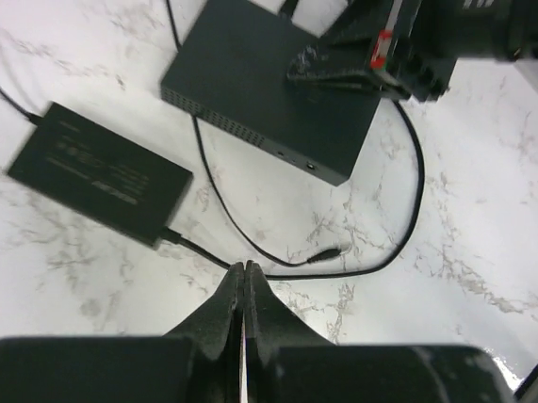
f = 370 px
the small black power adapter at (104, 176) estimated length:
0.104 m
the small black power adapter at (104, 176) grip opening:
0.056 m
